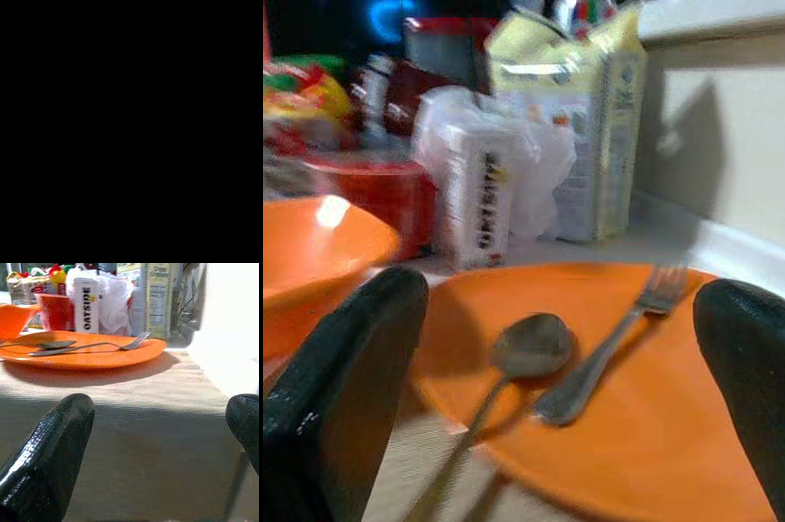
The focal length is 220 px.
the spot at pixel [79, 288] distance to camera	41 cm
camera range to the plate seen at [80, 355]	28 cm
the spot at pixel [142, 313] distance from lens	45 cm
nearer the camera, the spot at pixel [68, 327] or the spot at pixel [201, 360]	The spot at pixel [201, 360]
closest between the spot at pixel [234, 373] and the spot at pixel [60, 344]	The spot at pixel [234, 373]
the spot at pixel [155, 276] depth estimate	42 cm
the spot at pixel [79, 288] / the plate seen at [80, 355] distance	19 cm
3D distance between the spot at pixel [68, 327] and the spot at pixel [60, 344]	19 cm
